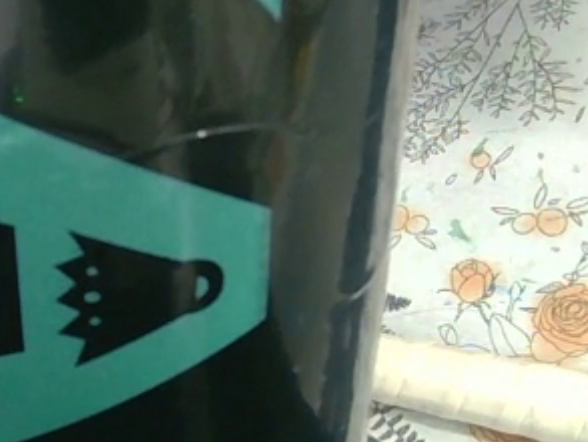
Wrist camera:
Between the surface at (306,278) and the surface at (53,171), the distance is 2 cm.
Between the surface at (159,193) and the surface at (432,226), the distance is 33 cm.
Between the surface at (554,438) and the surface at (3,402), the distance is 28 cm.
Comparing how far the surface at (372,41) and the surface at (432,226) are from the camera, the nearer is the surface at (372,41).
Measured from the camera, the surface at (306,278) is 7 cm away.
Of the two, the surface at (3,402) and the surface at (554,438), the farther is the surface at (554,438).
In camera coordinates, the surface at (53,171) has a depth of 6 cm.
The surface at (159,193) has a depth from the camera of 6 cm.
